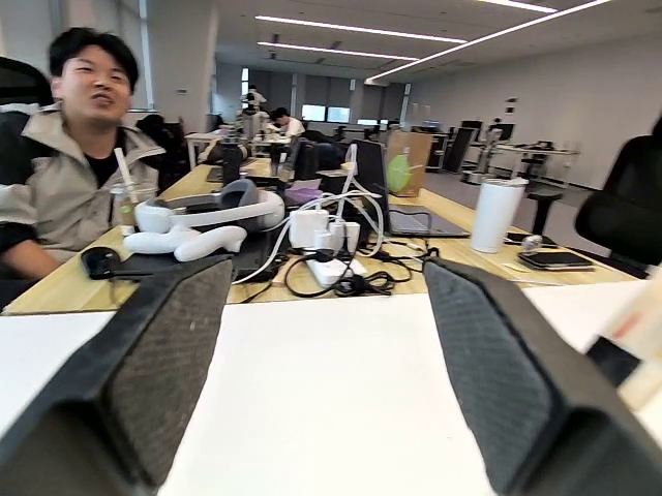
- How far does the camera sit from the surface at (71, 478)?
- 48 mm
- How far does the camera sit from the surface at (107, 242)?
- 736 mm
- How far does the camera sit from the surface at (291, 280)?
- 611 mm
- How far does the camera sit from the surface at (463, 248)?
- 828 mm
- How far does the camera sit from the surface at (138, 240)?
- 603 mm
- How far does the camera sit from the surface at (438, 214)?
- 1146 mm
